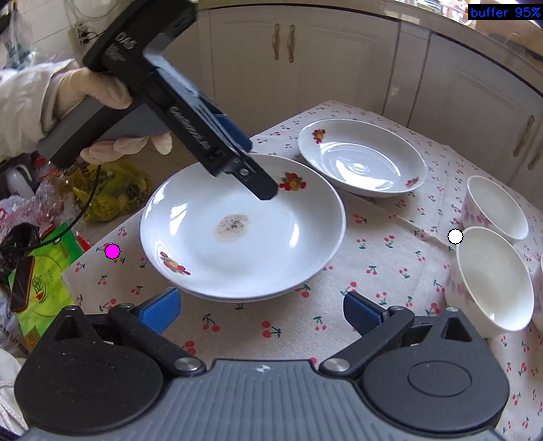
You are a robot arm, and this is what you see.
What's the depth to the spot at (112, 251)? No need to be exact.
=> From the viewpoint of this photo, the spot at (112, 251) is 23 centimetres away.
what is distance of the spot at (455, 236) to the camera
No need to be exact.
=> By my estimate, the spot at (455, 236) is 24 centimetres from the camera.
